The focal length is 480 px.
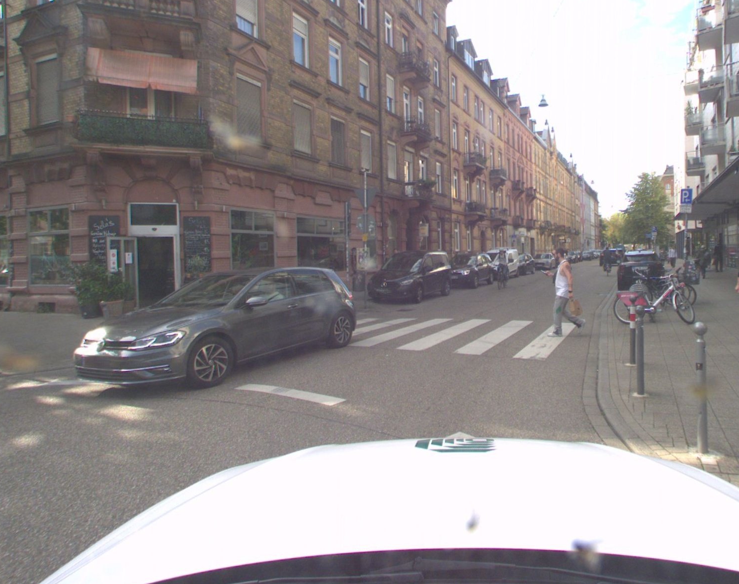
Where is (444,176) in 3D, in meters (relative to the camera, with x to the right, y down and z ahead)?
(5.18, -7.60, 31.25)

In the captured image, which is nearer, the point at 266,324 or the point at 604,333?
the point at 266,324

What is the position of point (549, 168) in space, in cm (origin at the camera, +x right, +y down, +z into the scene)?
(2643, -1761, 6569)

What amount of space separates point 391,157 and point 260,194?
33.3 feet

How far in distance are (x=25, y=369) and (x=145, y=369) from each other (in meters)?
3.87

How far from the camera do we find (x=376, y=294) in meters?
16.7

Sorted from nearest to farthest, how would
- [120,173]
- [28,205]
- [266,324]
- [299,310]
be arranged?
[266,324]
[299,310]
[120,173]
[28,205]

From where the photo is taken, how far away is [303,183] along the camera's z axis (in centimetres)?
1902

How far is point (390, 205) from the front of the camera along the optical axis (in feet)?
80.9

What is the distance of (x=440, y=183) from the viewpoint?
31.2 m

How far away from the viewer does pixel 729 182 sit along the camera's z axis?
1354cm

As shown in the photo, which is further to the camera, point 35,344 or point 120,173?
point 120,173

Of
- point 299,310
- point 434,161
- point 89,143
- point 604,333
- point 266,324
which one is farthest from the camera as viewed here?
point 434,161

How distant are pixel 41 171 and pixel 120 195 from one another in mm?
2658

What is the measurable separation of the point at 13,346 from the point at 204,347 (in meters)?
6.38

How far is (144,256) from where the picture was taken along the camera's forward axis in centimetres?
1845

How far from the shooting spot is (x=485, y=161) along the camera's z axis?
116 feet

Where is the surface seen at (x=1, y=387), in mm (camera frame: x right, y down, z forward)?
(-4711, 1195, 7357)

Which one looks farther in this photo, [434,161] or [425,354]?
[434,161]

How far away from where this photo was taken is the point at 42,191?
1569 cm

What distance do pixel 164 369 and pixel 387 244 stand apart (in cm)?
1891

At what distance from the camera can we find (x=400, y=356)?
24.8 ft

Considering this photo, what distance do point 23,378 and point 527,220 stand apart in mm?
50227
